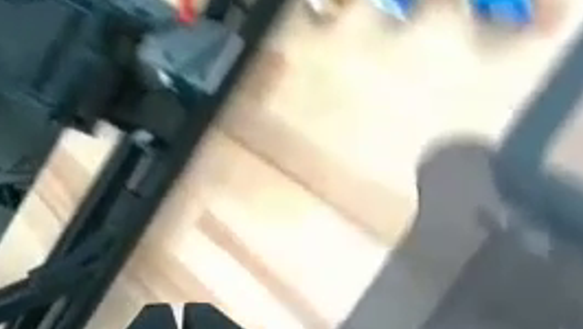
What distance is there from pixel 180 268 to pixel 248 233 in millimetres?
65

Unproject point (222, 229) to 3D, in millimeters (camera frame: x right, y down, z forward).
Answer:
(-51, 47, 529)

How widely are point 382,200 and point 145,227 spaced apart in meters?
0.21

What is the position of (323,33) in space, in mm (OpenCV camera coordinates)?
(20, -93, 543)

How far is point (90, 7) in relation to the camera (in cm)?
50.1

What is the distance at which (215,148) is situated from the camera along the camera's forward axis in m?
0.56

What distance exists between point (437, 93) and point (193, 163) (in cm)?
19.7

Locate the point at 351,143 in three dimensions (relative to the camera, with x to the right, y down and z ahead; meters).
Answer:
(0.037, -0.013, 0.491)

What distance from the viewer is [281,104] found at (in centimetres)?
54.2

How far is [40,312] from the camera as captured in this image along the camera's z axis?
59.2cm

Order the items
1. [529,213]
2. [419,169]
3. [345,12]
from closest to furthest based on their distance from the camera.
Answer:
[419,169] → [529,213] → [345,12]

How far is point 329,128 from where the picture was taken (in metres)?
0.51

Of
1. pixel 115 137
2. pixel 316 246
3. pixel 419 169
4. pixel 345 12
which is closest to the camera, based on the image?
pixel 419 169

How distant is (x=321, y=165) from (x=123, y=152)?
191 mm

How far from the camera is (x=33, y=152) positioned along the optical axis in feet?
6.98

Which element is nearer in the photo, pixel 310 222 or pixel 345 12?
pixel 310 222

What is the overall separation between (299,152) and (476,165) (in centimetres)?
17.1

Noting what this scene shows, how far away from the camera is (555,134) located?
41.8 centimetres

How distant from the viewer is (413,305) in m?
0.40

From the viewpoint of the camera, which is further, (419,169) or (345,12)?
(345,12)

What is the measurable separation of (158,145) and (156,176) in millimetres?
25

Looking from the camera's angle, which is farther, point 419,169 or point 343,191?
point 343,191

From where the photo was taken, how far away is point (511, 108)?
43.7 cm
